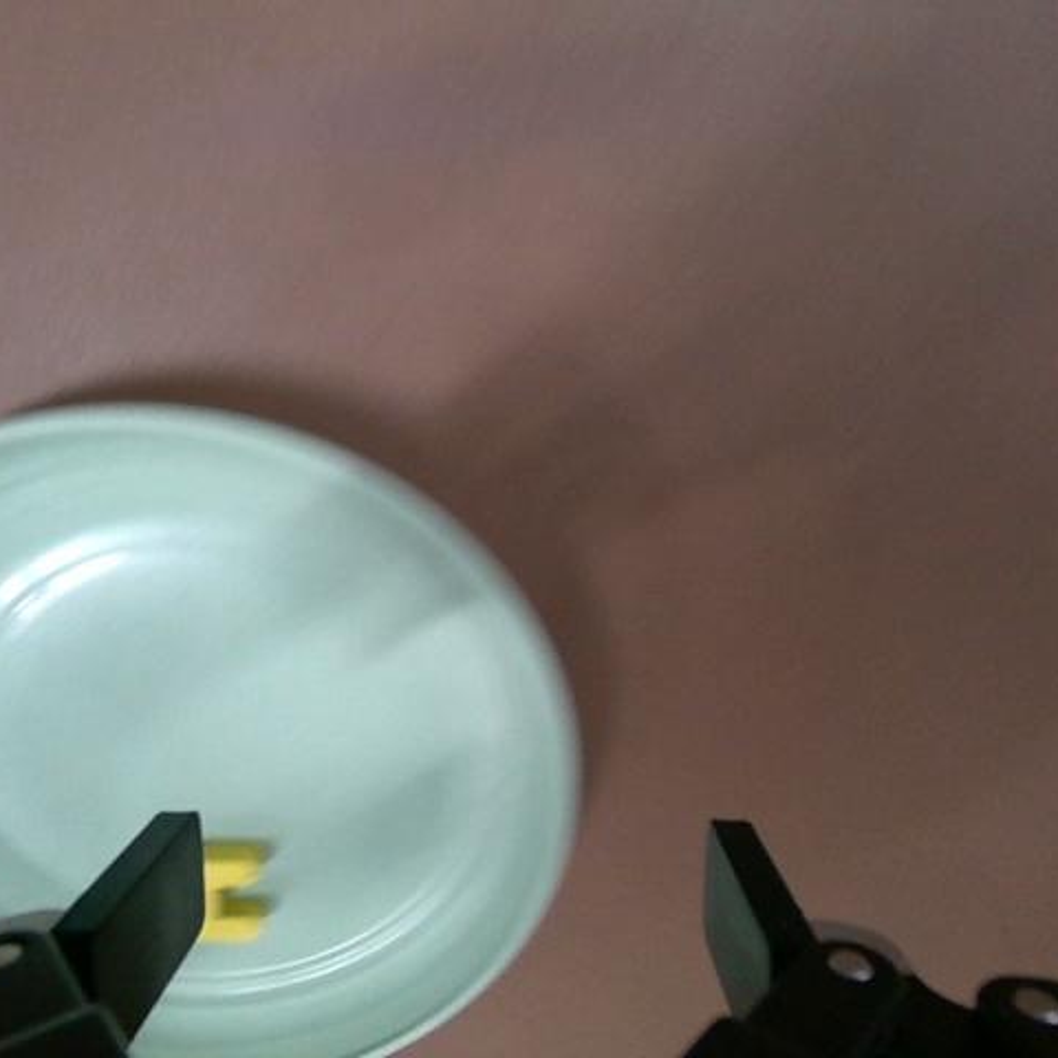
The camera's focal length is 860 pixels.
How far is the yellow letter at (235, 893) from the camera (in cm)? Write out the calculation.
Actual size ≈ 3.0 cm
Edge pixels: (235, 840), (235, 942)
Apparent size = 942 - 840 = 102 px
Depth = focal length · actual size / apparent size = 860 · 3.0 / 102 = 25.3 cm
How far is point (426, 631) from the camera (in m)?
0.224
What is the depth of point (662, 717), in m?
0.246
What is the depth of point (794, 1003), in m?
0.096
